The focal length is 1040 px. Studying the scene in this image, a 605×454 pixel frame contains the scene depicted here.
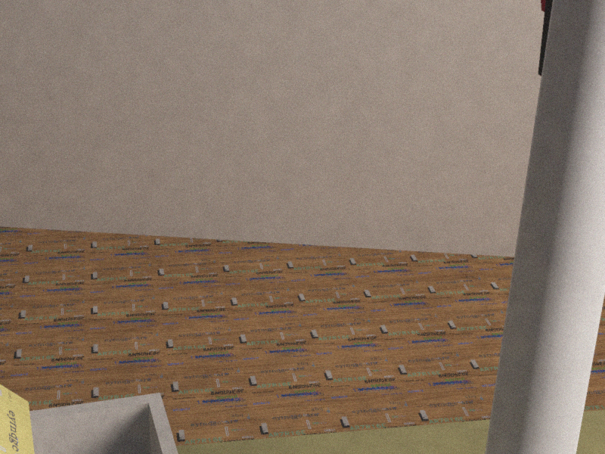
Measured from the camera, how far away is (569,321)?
620 mm

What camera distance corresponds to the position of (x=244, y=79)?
116.36 inches

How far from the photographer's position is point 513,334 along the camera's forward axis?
2.096ft

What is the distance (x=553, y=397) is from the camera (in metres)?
0.64

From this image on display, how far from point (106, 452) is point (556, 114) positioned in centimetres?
49.6

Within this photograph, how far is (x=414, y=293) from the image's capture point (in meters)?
2.94

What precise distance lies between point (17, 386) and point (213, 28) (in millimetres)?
1105

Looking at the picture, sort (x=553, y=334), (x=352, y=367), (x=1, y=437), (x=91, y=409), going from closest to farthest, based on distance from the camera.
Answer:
(x=553, y=334) < (x=1, y=437) < (x=91, y=409) < (x=352, y=367)

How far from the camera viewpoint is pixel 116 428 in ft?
2.87

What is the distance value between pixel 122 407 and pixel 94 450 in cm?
4.7

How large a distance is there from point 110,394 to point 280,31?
110.1 centimetres

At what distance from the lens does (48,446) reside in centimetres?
86.4

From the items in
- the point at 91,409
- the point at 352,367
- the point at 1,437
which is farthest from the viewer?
the point at 352,367

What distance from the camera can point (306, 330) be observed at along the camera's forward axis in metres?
2.75

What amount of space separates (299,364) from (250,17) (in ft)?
3.18

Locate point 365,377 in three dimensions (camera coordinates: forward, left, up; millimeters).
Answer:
(2567, -156, -370)

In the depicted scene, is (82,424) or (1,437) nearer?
(1,437)

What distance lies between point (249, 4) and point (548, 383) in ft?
7.72

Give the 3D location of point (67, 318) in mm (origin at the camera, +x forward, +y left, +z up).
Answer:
(2755, 621, -243)

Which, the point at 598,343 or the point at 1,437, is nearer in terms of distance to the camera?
the point at 1,437

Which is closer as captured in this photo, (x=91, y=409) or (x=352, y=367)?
(x=91, y=409)

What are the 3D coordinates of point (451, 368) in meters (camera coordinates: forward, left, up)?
(2.613, -0.374, -0.355)

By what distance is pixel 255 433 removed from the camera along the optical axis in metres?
2.35
